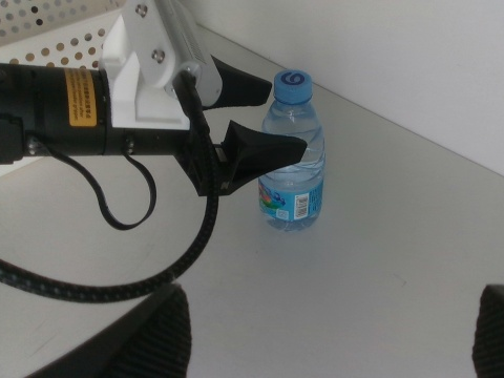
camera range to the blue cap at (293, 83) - 39.4 centimetres
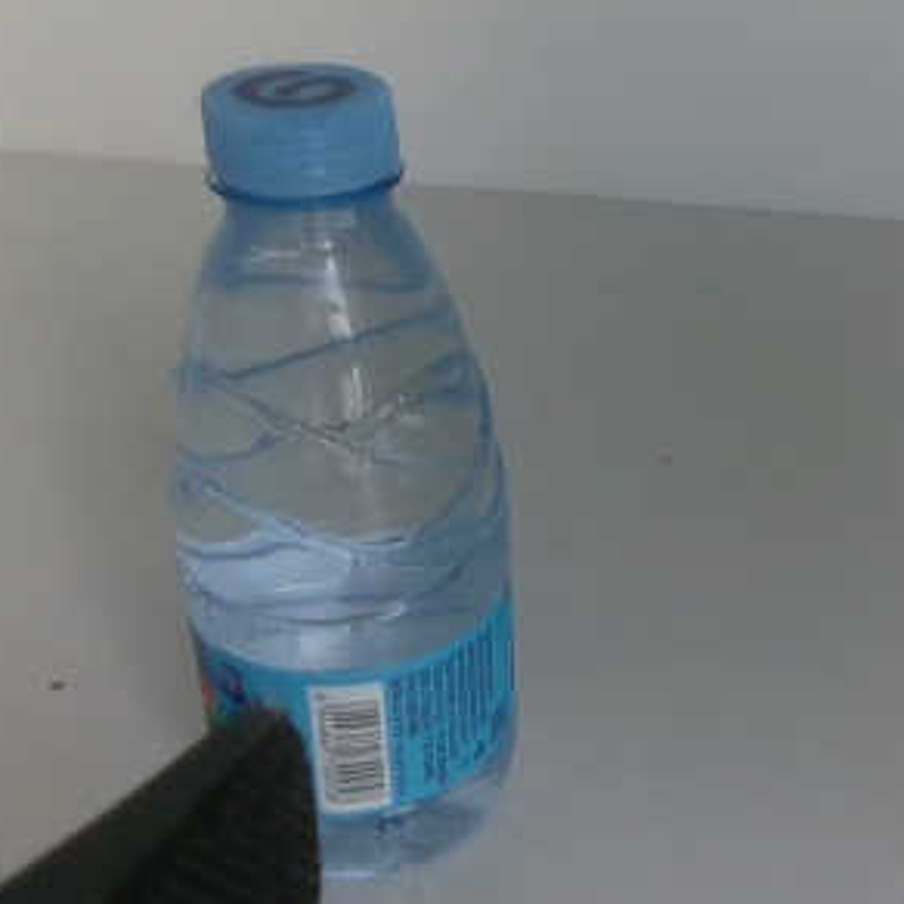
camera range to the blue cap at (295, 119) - 21.8 centimetres
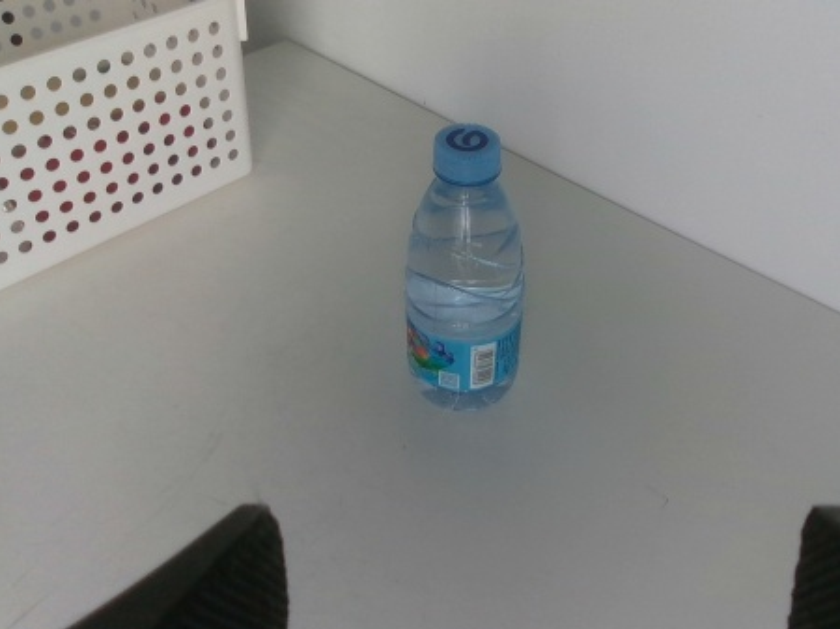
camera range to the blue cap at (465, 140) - 40.3 centimetres
